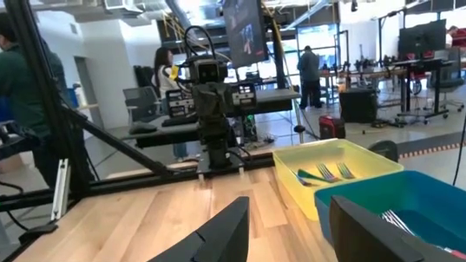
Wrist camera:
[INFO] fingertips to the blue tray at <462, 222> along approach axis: 9.2 inches
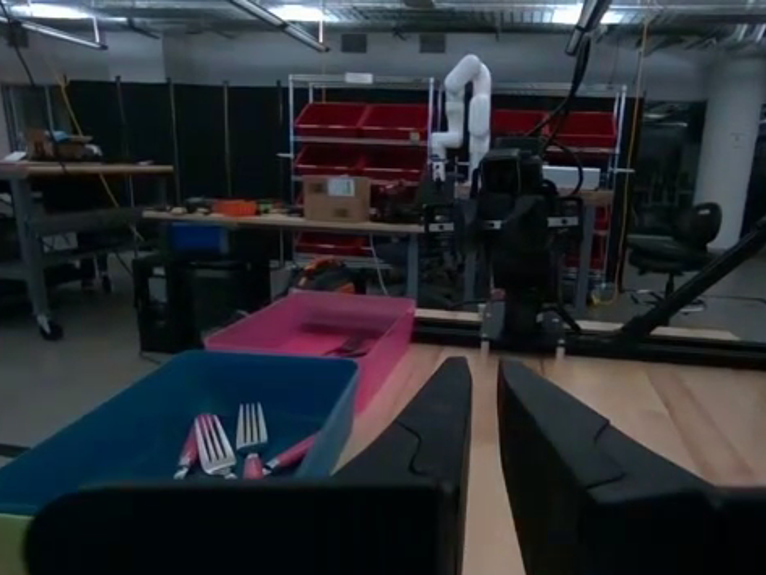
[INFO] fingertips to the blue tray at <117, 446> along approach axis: 10.1 inches
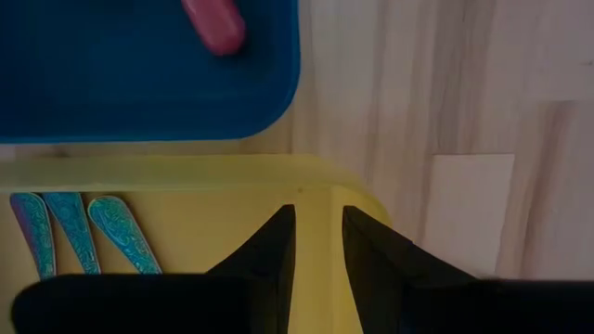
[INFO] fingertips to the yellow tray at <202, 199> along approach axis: 1.6 inches
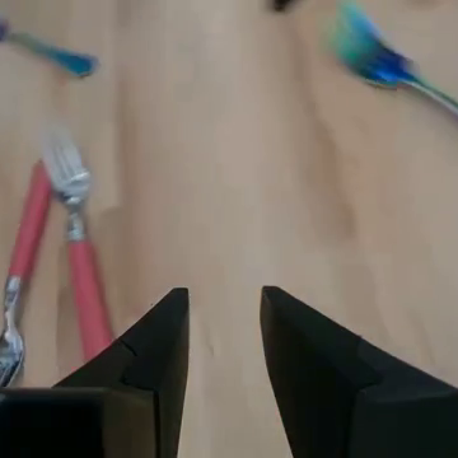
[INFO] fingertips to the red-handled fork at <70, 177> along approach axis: 7.5 inches
